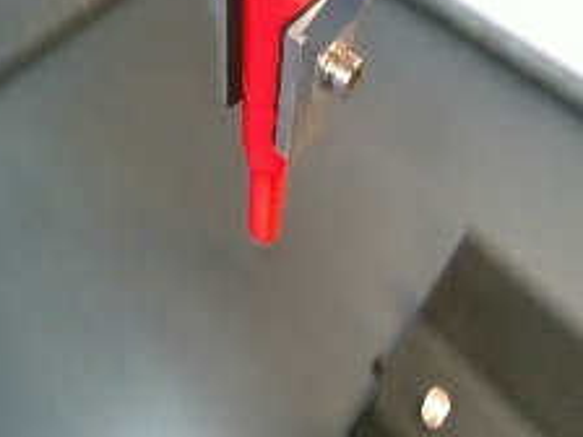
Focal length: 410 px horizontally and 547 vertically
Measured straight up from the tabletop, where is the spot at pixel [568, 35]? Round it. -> 6 in.
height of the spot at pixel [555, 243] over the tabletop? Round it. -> 0 in.
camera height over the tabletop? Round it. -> 8 in.
